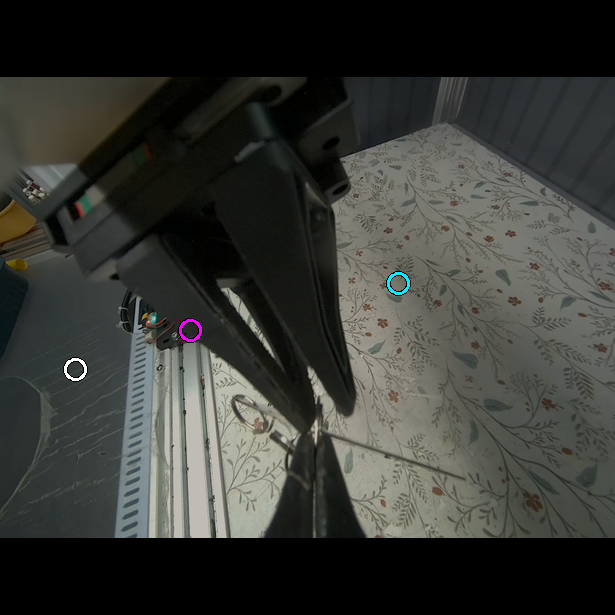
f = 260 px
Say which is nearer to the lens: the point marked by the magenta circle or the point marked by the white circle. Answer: point marked by the magenta circle
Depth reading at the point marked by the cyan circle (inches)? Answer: 17.0
